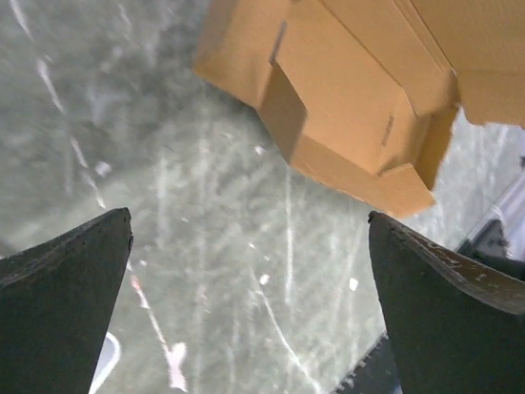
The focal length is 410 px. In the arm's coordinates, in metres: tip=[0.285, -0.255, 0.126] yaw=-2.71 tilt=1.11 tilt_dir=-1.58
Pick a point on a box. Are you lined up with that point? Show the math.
Box: at (421, 29)
Where the gripper would land if lowered straight down: (123, 208)
Offset right in the picture ≈ 0.178 m
Offset up in the picture ≈ 0.127 m
Picture right, in the arm's axes = (cos(yaw), sin(yaw)) = (cos(-2.71), sin(-2.71)) = (-0.908, -0.418)
Picture up, in the arm's axes = (-sin(yaw), cos(yaw)) = (0.418, -0.908)
Move = offset right × picture right + offset up × picture up = 0.178 × (-0.908, -0.418) + 0.127 × (0.418, -0.908) = (-0.109, -0.190) m
New position = tip + move = (0.285, -0.255) + (-0.109, -0.190) = (0.176, -0.445) m
Length of the move = √((-0.109)² + (-0.190)²) = 0.219 m
Lined up (within 0.02 m)? 0.219 ≥ 0.02, so no
